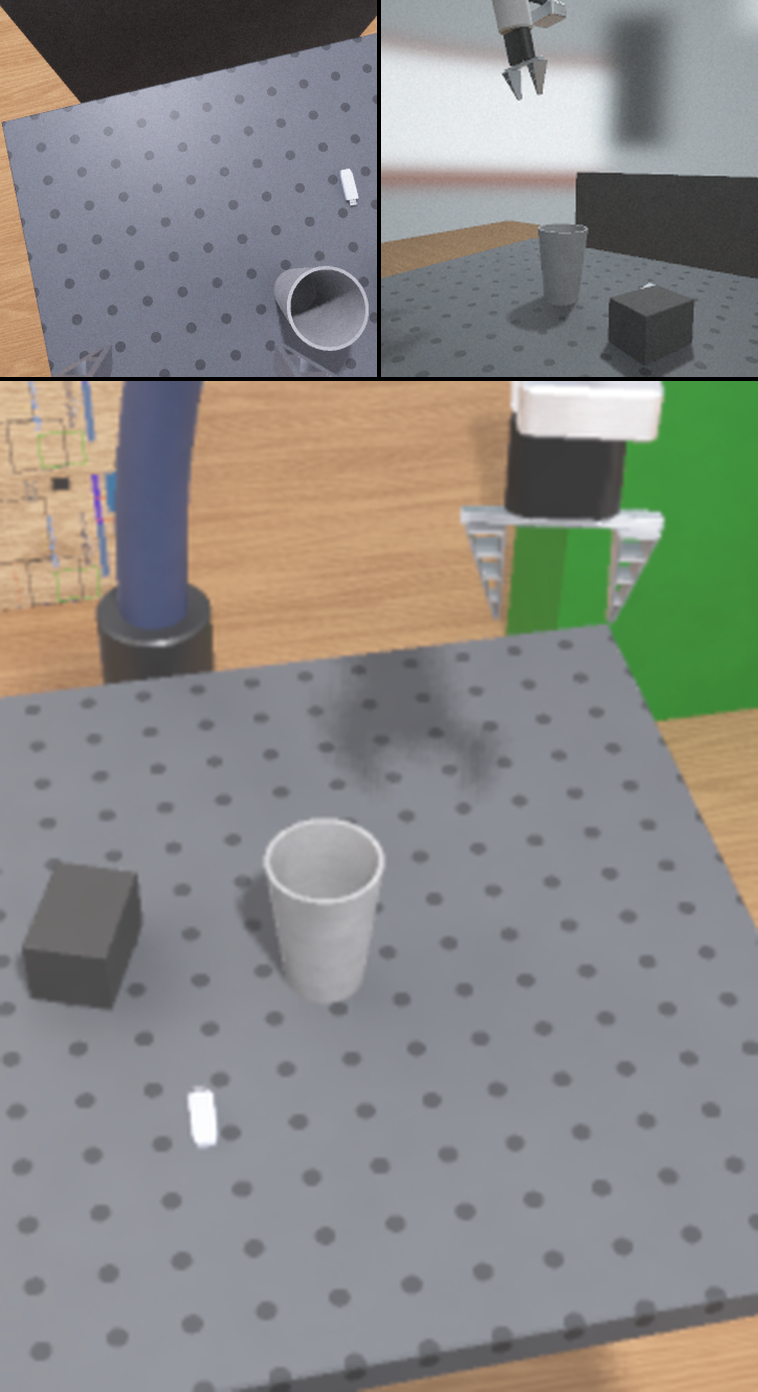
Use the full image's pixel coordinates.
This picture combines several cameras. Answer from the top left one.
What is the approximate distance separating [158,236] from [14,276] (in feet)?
3.711

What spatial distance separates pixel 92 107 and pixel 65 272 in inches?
7.91

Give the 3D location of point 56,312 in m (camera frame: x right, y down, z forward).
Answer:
(-0.151, 0.142, 0.437)

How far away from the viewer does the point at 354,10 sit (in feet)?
2.906

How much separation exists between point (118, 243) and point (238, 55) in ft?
2.299

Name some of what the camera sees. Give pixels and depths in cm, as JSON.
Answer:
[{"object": "plug", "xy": [349, 186], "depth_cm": 44.6}, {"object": "cup", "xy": [323, 306], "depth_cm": 40.9}]

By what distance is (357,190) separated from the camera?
1.484 ft

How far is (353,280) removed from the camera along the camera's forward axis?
1.105 feet

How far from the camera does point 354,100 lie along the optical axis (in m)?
0.467

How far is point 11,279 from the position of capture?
1.375m

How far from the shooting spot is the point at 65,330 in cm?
43.5

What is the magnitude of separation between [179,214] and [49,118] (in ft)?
0.647

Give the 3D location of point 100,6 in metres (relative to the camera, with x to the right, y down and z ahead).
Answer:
(-0.151, -0.313, 0.656)

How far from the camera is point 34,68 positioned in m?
1.475

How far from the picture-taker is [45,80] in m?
1.469
